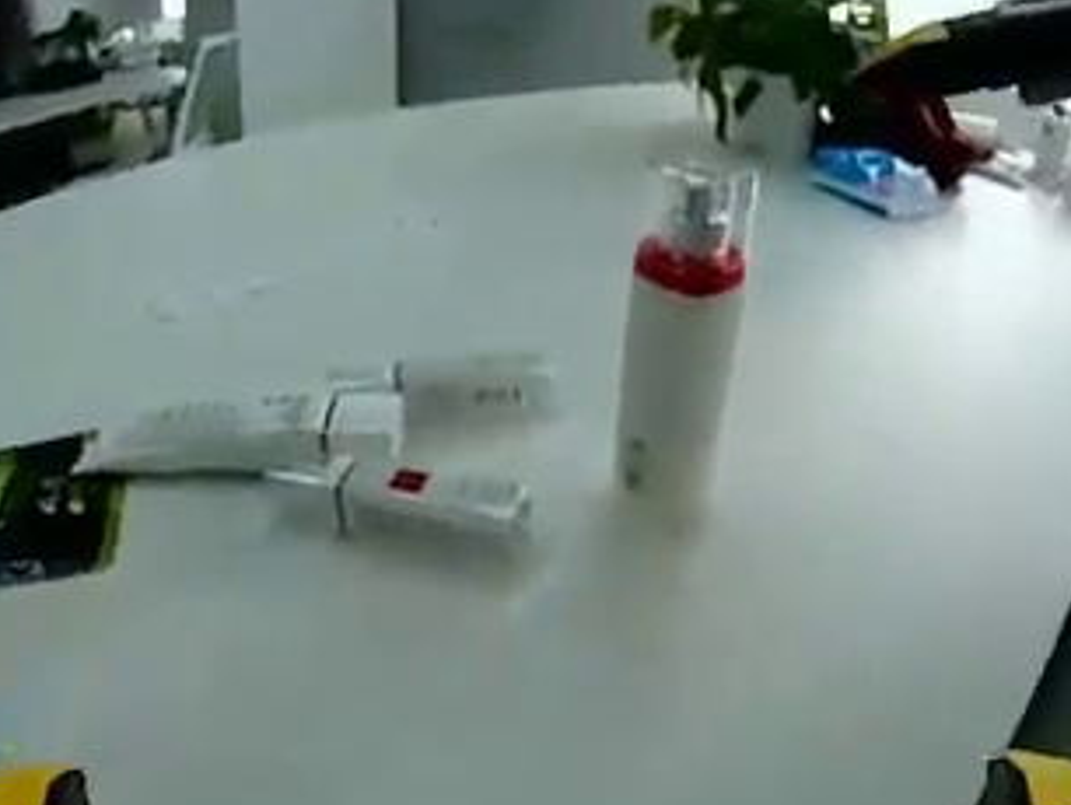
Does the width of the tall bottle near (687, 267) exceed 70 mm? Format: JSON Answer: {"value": false}
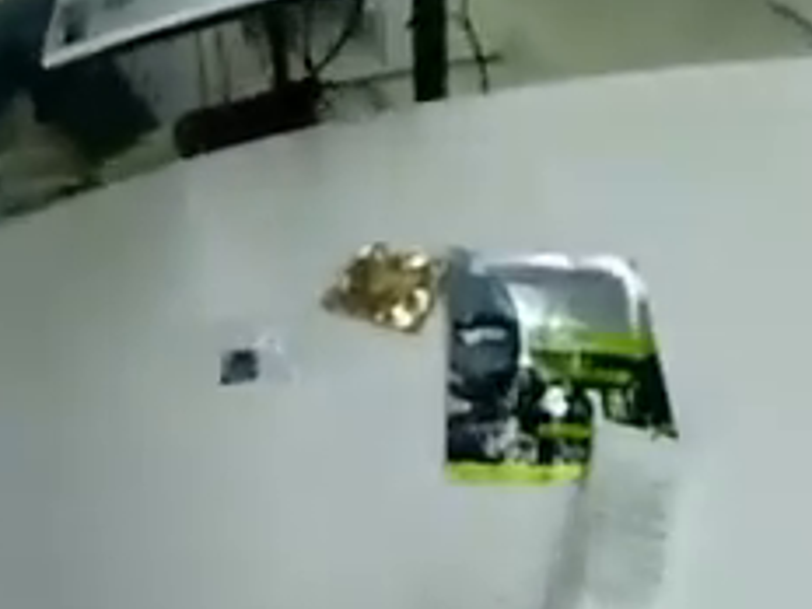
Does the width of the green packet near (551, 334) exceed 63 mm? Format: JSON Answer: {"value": true}
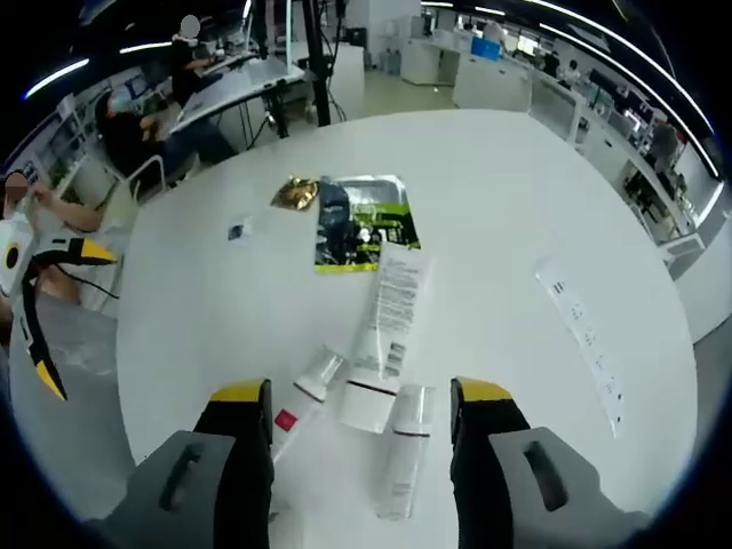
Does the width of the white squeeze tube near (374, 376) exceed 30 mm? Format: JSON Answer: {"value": true}
